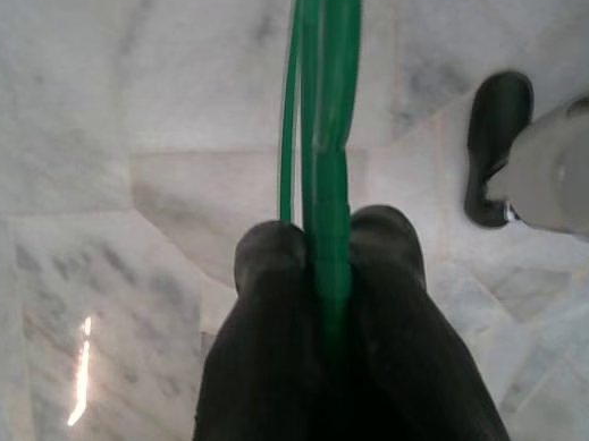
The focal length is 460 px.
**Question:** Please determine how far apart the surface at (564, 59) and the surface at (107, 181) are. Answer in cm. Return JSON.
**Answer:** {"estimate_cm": 62.5}

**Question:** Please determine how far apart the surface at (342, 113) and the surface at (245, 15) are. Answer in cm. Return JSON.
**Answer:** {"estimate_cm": 57.2}

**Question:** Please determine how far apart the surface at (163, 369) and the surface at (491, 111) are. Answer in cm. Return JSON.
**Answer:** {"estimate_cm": 60.7}

